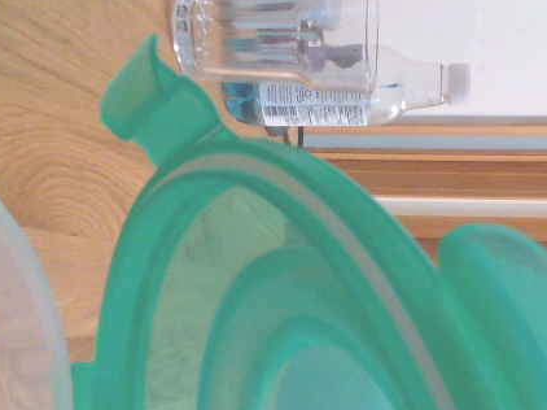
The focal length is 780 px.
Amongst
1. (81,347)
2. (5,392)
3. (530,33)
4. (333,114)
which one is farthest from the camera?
(530,33)

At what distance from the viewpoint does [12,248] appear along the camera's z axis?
0.356 metres

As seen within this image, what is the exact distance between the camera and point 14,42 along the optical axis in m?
0.368

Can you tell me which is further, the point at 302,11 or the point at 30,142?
the point at 302,11

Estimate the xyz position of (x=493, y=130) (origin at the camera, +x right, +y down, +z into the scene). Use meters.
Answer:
(0.409, -0.139, 1.448)

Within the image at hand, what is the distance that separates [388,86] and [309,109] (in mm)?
72

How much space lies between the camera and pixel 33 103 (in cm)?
38.3

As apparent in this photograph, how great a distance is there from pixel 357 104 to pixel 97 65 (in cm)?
28.0

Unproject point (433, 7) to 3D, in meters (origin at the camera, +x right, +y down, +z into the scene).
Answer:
(0.209, -0.259, 1.026)

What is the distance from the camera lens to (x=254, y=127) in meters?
0.818

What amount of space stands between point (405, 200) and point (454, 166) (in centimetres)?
19.4

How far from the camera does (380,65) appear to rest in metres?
0.667

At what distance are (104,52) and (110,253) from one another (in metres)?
0.115

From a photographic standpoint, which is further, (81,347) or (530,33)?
(530,33)

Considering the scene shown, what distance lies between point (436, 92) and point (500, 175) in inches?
76.24

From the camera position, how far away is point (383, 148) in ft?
8.065

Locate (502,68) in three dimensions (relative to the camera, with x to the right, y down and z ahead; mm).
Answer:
(326, -195, 1109)

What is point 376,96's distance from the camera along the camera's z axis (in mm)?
673

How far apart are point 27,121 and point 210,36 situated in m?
0.221

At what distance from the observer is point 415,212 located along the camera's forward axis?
268.8 cm

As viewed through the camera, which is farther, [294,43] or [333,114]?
[333,114]

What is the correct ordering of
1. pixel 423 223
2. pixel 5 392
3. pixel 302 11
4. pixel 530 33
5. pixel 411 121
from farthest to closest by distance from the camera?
pixel 423 223 → pixel 411 121 → pixel 530 33 → pixel 302 11 → pixel 5 392

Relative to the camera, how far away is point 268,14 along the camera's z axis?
0.568 m
